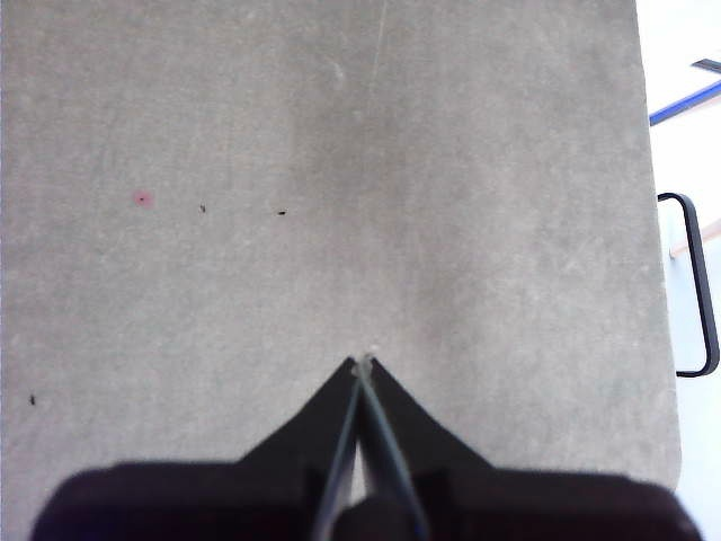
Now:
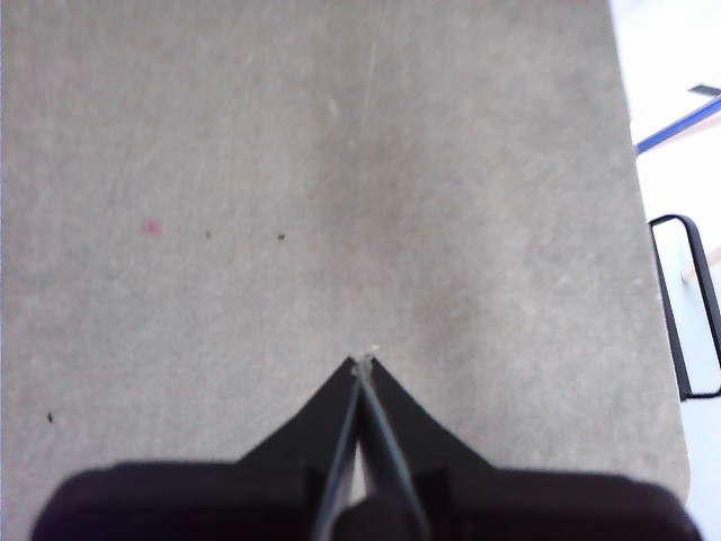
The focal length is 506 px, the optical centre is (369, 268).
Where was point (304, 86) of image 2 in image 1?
[309, 48]
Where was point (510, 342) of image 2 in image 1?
[514, 328]
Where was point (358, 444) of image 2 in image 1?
on the gripper
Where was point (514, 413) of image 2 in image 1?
[515, 400]
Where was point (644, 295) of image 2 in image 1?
[650, 283]
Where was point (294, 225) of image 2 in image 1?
[296, 200]
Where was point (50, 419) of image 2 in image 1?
[32, 402]
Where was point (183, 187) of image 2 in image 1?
[176, 155]
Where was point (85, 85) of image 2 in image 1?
[70, 38]
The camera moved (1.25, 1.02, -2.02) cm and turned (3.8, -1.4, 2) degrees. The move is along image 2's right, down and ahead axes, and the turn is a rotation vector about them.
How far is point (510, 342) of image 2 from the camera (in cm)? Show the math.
Match in image 1: (514, 328)
Lens distortion: small
Without the rotation = (514, 328) rotated by (-3.8, 1.4, -2) degrees = (532, 357)
Shift in x = 532 − 510 = 22 px
Pixels from centre = 532 − 369 = 163 px
Depth = (focal length × move right − pixels from centre × move ahead) ÷ shift = (506 × 1.25 − 163 × (-2.02)) ÷ 22 = (632.5 − (-329.26)) ÷ 22 = 961.76 ÷ 22 = 43.7 cm
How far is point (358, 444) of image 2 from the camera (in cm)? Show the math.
Match in image 1: it moves with the camera, so can't triangulate
Depth ≈ 11.6 cm
